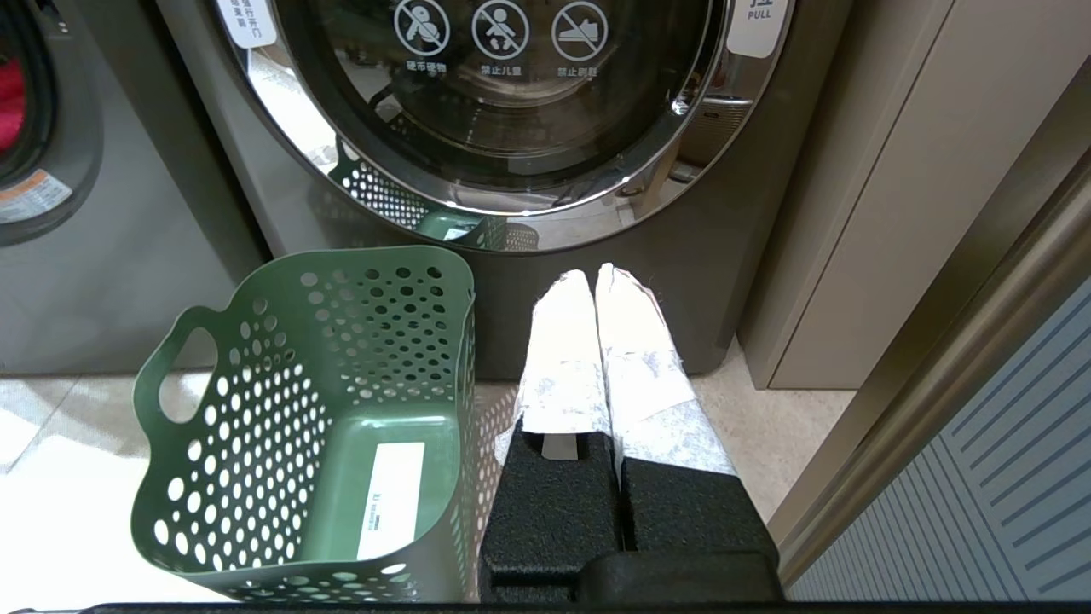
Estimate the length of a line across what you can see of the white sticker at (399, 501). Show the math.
Physical span ≈ 7.2 cm
Edges: (367, 498), (418, 504)
Span in pixels = √((418 − 367)² + (504 − 498)²) = 51 px
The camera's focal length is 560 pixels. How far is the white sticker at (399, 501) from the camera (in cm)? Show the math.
Distance from the camera = focal length × physical span ÷ span in pixels = 560 × 7.2 ÷ 51 = 79.1 cm
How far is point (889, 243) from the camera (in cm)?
67.4
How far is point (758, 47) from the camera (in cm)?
51.6
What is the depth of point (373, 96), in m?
0.564
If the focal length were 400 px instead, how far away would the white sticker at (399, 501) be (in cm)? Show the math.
Distance from the camera = focal length × physical span ÷ span in pixels = 400 × 7.2 ÷ 51 = 56.5 cm
